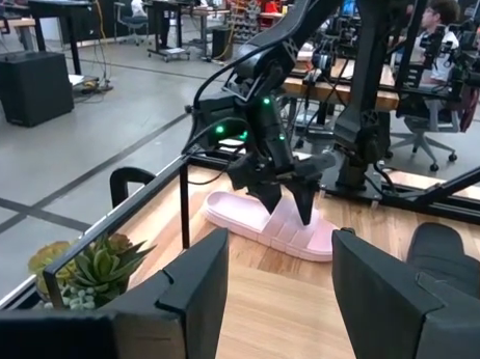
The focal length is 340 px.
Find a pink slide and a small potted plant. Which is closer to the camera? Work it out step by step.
Pink slide: at (237, 212), depth ≈ 61.0 cm
Small potted plant: at (94, 277), depth ≈ 36.0 cm
Comparison: 36.0 < 61.0
Closer: small potted plant
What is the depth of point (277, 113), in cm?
47.6
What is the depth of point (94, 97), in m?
4.15
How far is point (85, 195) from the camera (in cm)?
228.3
